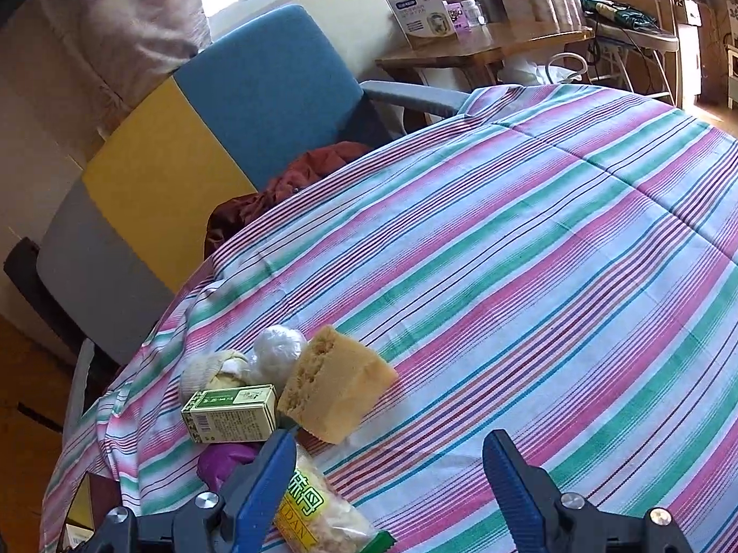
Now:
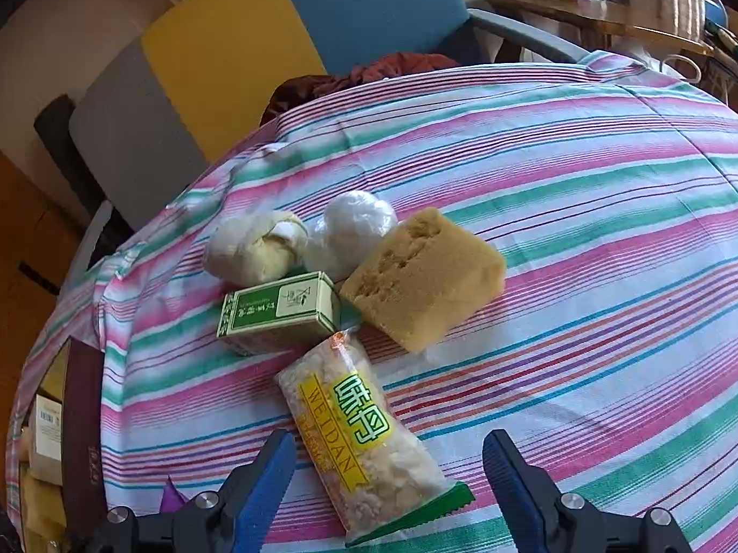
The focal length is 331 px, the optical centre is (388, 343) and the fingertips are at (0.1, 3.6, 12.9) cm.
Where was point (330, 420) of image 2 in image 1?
[285, 504]
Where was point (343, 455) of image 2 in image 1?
[298, 526]
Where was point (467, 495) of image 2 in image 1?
[389, 540]
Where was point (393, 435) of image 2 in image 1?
[328, 505]
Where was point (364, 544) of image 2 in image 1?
out of view
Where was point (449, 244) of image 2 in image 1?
[340, 354]
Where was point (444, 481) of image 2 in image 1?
[372, 532]
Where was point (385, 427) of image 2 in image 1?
[320, 501]
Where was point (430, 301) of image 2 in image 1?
[331, 404]
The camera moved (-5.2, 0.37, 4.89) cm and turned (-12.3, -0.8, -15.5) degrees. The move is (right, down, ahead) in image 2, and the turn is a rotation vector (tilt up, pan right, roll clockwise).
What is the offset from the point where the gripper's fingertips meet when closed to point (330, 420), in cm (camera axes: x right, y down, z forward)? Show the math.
Same point in image 1: (285, 504)
Lens distortion: too large to triangulate
Estimated depth ≈ 14.4 cm
Right of the camera ≈ -2.6 cm
Down from the camera ≈ 3.5 cm
Offset = (right, down, depth) - fingertips = (-2.6, 3.5, 14.4) - (0.1, 3.6, 12.9) = (-2.7, -0.1, 1.5) cm
Between the fingers? maybe
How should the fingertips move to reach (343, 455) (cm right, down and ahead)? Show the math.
Same point in image 1: (298, 526)
Lens distortion: too large to triangulate
Estimated depth ≈ 13.6 cm
Right of the camera ≈ -2.0 cm
Down from the camera ≈ 4.8 cm
Offset = (right, down, depth) - fingertips = (-2.0, 4.8, 13.6) - (0.1, 3.6, 12.9) = (-2.1, 1.2, 0.7) cm
Between the fingers? maybe
